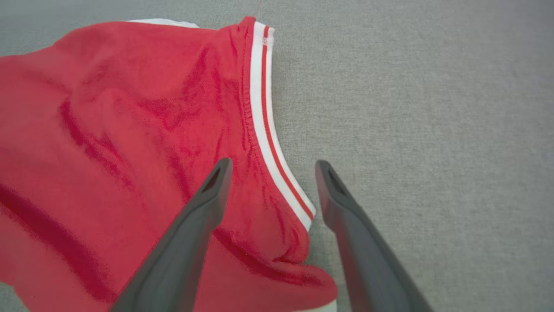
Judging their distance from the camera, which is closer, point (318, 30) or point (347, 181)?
point (347, 181)

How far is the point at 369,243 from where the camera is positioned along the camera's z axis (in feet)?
0.22

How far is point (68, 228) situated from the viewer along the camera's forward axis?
0.15 metres

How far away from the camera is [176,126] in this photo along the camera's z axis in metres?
0.17

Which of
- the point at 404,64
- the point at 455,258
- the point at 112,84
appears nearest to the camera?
the point at 455,258

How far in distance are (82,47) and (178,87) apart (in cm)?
10.5

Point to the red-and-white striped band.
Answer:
(264, 129)

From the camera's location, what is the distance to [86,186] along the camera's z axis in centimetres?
15.5

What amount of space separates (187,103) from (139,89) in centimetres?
3.9

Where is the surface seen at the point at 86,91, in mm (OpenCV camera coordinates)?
(-156, -51, 167)

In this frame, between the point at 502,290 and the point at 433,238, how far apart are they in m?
0.06

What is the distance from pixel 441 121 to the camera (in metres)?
0.17

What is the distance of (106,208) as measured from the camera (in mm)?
152

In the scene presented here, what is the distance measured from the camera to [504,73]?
0.585 ft

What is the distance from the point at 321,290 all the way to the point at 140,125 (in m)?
0.17

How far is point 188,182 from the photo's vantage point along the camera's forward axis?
0.15 meters

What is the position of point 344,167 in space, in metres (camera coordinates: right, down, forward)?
(0.050, 0.010, 0.157)

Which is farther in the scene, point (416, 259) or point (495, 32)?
point (495, 32)
